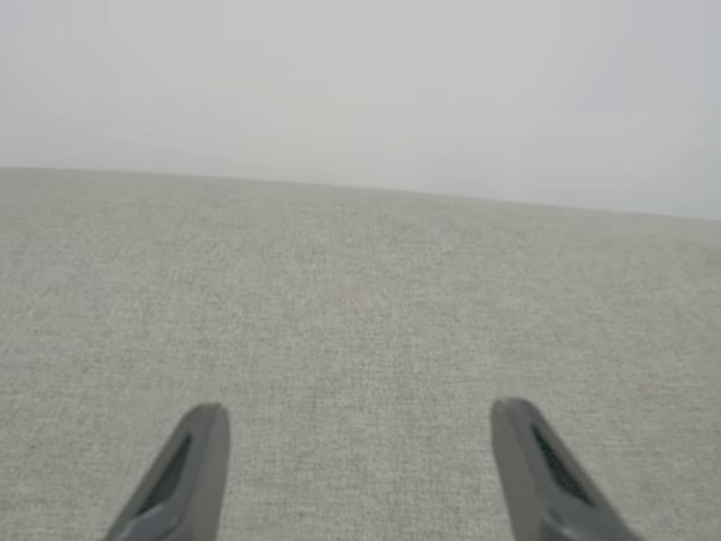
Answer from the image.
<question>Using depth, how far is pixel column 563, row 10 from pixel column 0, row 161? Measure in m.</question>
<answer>Measured point to point, pixel column 563, row 10 and pixel column 0, row 161 are 0.493 m apart.</answer>
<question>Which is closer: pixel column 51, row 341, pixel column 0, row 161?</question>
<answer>Between pixel column 51, row 341 and pixel column 0, row 161, the one more in the foreground is pixel column 51, row 341.</answer>
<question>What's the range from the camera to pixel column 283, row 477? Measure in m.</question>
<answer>The depth of pixel column 283, row 477 is 0.227 m.</answer>
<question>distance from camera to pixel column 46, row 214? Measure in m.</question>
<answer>Pixel column 46, row 214 has a depth from the camera of 0.399 m.</answer>
